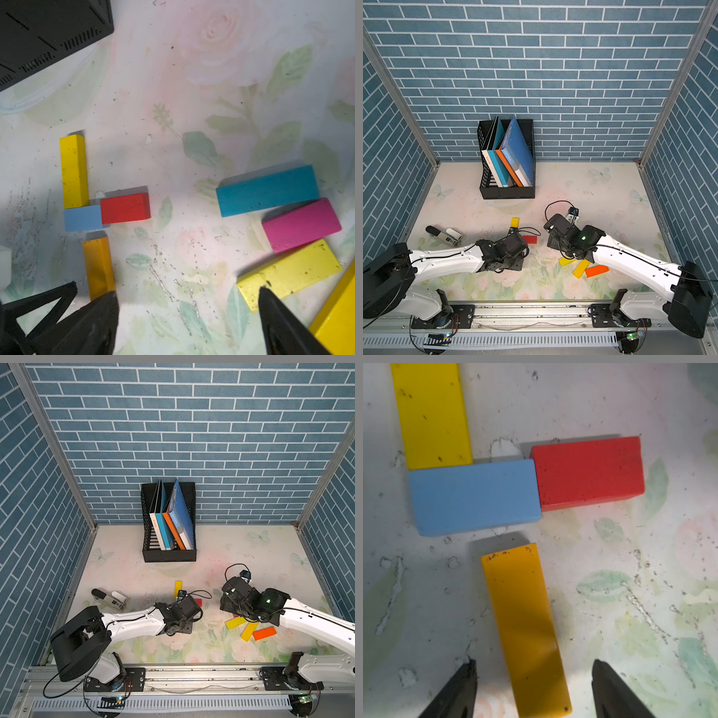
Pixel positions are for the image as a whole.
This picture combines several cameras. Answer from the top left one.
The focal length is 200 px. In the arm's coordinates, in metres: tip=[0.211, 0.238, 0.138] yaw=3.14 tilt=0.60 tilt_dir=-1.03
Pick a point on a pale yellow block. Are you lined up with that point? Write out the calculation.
Pale yellow block: at (289, 273)
Going straight down, the gripper lands at: (222, 237)
Offset right in the image ≈ 0.063 m
Offset up in the image ≈ -0.024 m
Image right, in the arm's axes = (cos(yaw), sin(yaw)) = (cos(3.14), sin(3.14)) = (-1.000, 0.002)
Image up, in the arm's axes = (-sin(yaw), cos(yaw)) = (-0.002, -1.000)
Move = offset right × image right + offset up × image up = 0.063 × (-1.000, 0.002) + (-0.024) × (-0.002, -1.000) = (-0.063, 0.024) m
Target = tip + move = (0.211, 0.238) + (-0.063, 0.024) = (0.148, 0.262) m
Distance to move = √((-0.063)² + 0.024²) = 0.067 m
Lined up (within 0.02 m)? 0.067 ≥ 0.02, so no
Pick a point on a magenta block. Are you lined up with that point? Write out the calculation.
Magenta block: at (301, 229)
Going straight down, the gripper lands at: (222, 237)
Offset right in the image ≈ 0.072 m
Offset up in the image ≈ 0.014 m
Image right, in the arm's axes = (cos(yaw), sin(yaw)) = (cos(3.14), sin(3.14)) = (-1.000, 0.002)
Image up, in the arm's axes = (-sin(yaw), cos(yaw)) = (-0.002, -1.000)
Move = offset right × image right + offset up × image up = 0.072 × (-1.000, 0.002) + 0.014 × (-0.002, -1.000) = (-0.072, -0.014) m
Target = tip + move = (0.211, 0.238) + (-0.072, -0.014) = (0.139, 0.224) m
Distance to move = √((-0.072)² + (-0.014)²) = 0.073 m
Lined up (within 0.02 m)? 0.073 ≥ 0.02, so no
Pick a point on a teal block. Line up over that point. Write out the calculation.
Teal block: at (266, 190)
Going straight down, the gripper lands at: (222, 237)
Offset right in the image ≈ 0.044 m
Offset up in the image ≈ 0.047 m
Image right, in the arm's axes = (cos(yaw), sin(yaw)) = (cos(3.14), sin(3.14)) = (-1.000, 0.002)
Image up, in the arm's axes = (-sin(yaw), cos(yaw)) = (-0.002, -1.000)
Move = offset right × image right + offset up × image up = 0.044 × (-1.000, 0.002) + 0.047 × (-0.002, -1.000) = (-0.044, -0.047) m
Target = tip + move = (0.211, 0.238) + (-0.044, -0.047) = (0.167, 0.191) m
Distance to move = √((-0.044)² + (-0.047)²) = 0.064 m
Already lined up (within 0.02 m)? 0.064 ≥ 0.02, so no
